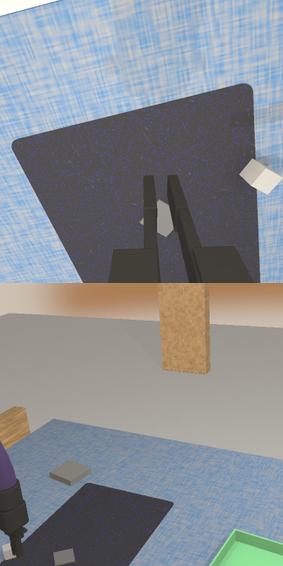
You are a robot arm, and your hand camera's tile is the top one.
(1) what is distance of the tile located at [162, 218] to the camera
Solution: 25.3 centimeters.
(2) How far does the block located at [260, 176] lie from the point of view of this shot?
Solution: 20.3 centimeters.
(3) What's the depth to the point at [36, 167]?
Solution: 23.0 centimeters.
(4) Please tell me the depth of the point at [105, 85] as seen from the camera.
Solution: 19.8 centimeters.
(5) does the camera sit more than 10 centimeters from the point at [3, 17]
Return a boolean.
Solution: True
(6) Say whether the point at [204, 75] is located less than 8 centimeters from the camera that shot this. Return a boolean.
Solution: False
